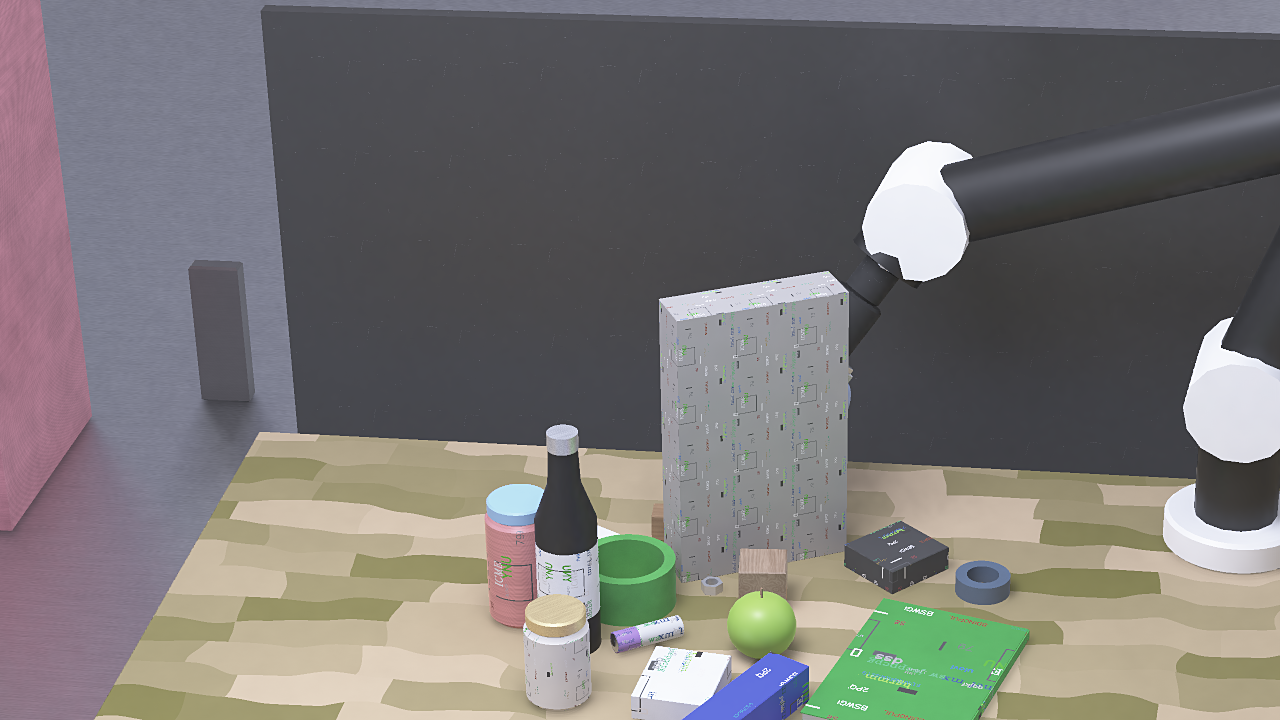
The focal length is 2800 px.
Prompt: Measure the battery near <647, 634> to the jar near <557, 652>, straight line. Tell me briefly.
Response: Between the battery near <647, 634> and the jar near <557, 652>, the distance is 0.15 metres.

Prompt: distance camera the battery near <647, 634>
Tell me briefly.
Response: The battery near <647, 634> appears at a camera distance of 2.70 metres.

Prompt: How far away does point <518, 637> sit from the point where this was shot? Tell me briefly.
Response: From where the picture was taken, point <518, 637> is about 2.73 metres away.

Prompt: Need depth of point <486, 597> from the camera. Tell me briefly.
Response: Point <486, 597> has a depth from the camera of 2.80 metres.

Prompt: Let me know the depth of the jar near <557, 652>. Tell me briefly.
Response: From the viewpoint of this photo, the jar near <557, 652> is 2.58 metres away.

